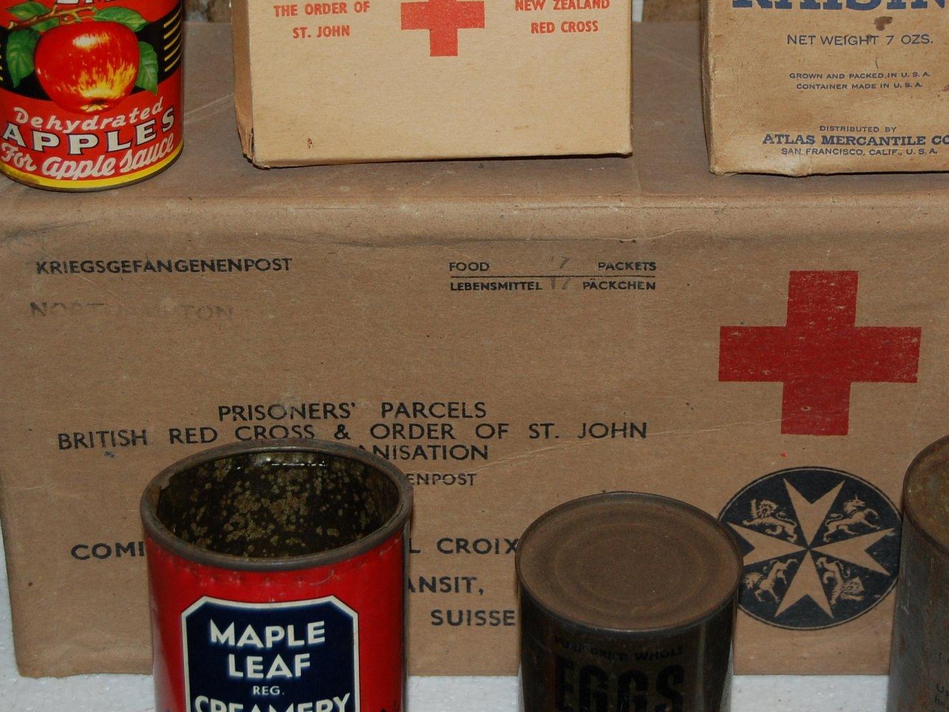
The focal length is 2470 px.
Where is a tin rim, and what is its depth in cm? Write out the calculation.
Pixel: (287, 561)
Edges: (140, 514), (411, 499)
Apparent size = √((411 - 140)² + (514 - 499)²) = 271 px
Actual size ≈ 8.6 cm
Distance = focal length · actual size / apparent size = 2470 · 8.6 / 271 = 78.4 cm
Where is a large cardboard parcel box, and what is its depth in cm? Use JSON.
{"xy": [486, 363], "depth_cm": 84.8}
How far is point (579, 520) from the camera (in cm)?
82.2
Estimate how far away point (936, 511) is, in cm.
80.4
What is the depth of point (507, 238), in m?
0.828
